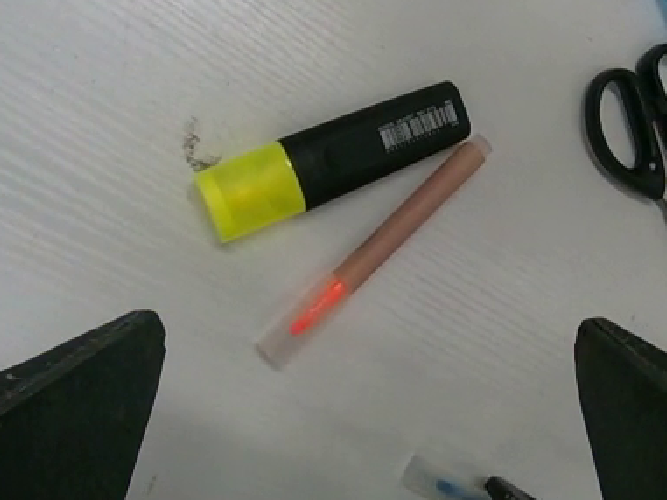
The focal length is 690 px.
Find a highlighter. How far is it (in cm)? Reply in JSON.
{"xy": [301, 170], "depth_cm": 24.0}
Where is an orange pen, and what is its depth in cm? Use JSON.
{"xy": [365, 261], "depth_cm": 26.0}
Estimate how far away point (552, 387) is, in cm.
29.8
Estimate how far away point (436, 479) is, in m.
0.283
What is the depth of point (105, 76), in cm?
23.2
